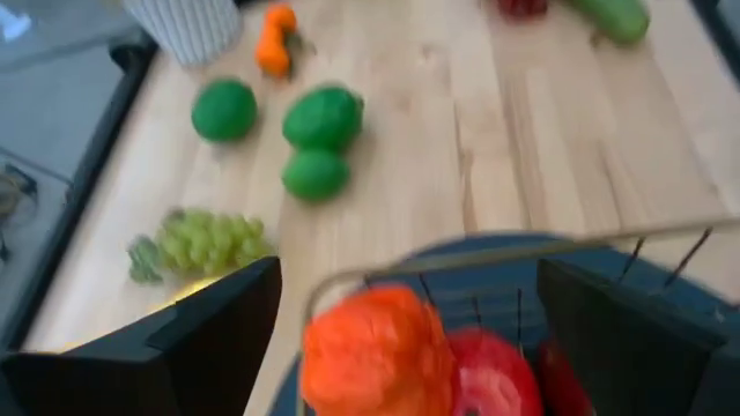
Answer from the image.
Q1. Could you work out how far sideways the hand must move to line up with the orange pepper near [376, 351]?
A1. Left: 9 millimetres.

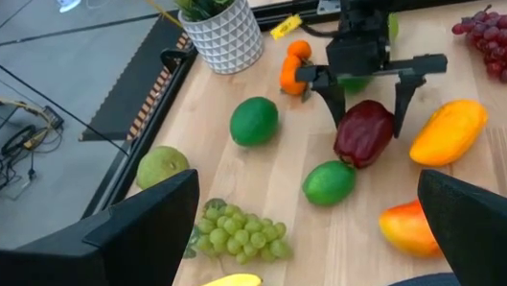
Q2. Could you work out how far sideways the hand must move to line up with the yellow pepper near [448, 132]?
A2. Right: 183 millimetres.

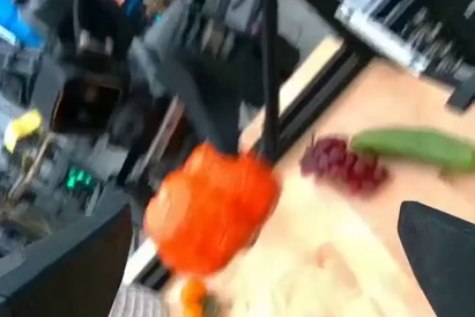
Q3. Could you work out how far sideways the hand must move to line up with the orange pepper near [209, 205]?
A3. Left: 24 millimetres.

